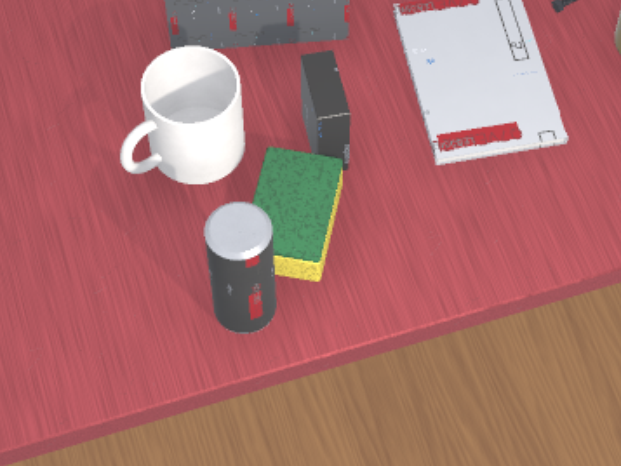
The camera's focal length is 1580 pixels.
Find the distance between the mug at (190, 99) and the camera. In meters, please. approximately 1.45 m
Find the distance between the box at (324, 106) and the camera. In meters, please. approximately 1.35 m
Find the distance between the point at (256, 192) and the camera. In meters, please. approximately 1.37 m
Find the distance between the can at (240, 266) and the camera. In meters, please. approximately 1.24 m
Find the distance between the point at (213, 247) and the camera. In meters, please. approximately 1.23 m
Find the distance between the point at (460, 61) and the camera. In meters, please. approximately 1.48 m
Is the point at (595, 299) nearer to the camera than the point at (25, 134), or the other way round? the point at (25, 134)
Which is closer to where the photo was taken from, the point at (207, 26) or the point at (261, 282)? the point at (261, 282)
